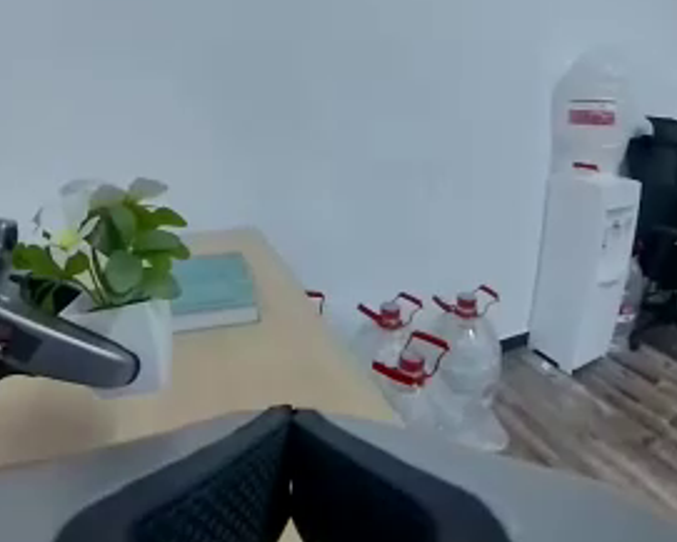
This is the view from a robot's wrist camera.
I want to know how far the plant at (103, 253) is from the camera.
0.21m
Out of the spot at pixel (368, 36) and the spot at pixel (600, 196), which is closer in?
the spot at pixel (368, 36)
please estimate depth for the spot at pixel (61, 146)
0.83m
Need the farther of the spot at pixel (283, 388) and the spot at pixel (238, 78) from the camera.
the spot at pixel (238, 78)
